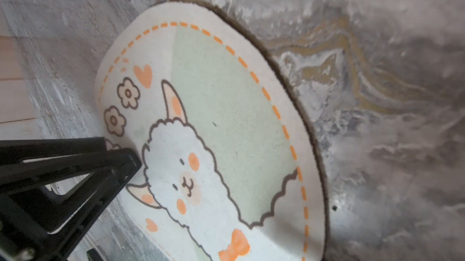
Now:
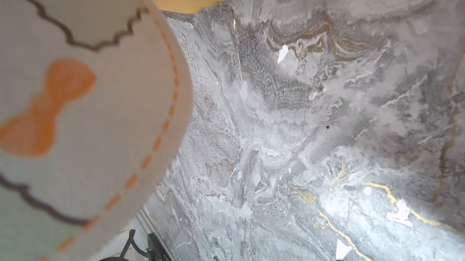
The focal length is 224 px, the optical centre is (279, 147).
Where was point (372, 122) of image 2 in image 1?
[421, 226]
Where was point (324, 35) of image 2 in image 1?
[337, 55]
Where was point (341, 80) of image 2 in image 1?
[368, 142]
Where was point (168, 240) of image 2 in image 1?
out of view
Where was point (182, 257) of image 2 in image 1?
out of view
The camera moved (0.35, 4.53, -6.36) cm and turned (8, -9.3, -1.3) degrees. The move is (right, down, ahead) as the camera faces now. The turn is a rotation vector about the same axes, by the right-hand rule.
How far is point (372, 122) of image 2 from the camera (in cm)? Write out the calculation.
Match in image 1: (421, 226)
Lens distortion: small, but non-square pixels can throw off triangulation
Estimated depth ≈ 12.0 cm
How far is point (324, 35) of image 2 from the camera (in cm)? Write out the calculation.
Match in image 1: (337, 55)
Lens distortion: small, but non-square pixels can throw off triangulation
Estimated depth ≈ 13.2 cm
